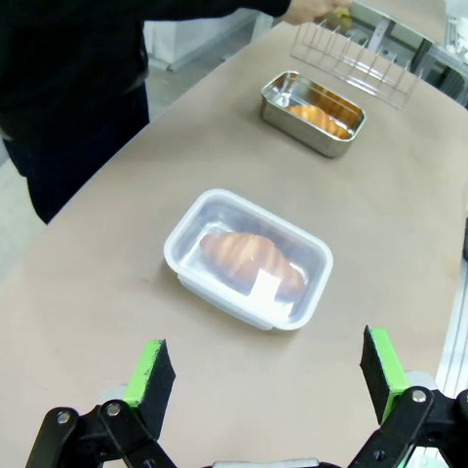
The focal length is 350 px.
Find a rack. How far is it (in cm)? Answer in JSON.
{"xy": [322, 48], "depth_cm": 82.6}
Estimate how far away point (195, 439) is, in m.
0.357
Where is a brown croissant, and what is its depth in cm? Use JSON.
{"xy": [313, 114], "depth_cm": 61.9}
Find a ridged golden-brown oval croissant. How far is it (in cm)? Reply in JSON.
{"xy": [240, 253], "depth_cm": 44.2}
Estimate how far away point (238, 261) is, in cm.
44.0
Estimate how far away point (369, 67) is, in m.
0.832
